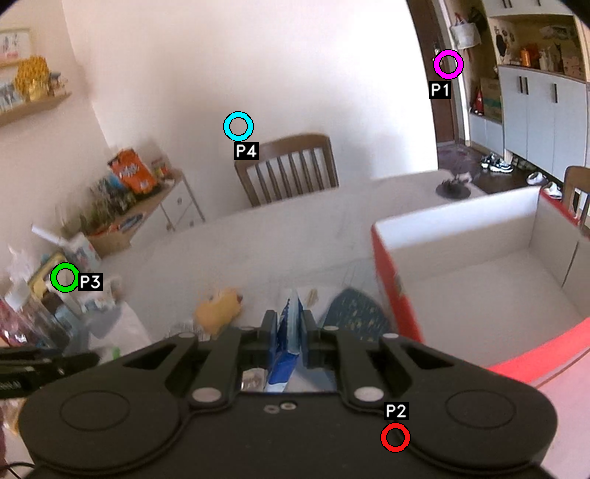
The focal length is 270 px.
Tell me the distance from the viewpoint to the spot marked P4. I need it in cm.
117.4 centimetres
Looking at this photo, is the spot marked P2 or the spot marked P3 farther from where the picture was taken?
the spot marked P3
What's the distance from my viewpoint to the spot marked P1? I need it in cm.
207.9 centimetres
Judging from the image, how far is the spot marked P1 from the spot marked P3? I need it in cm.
350.2 centimetres
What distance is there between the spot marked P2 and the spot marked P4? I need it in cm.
131.9 centimetres
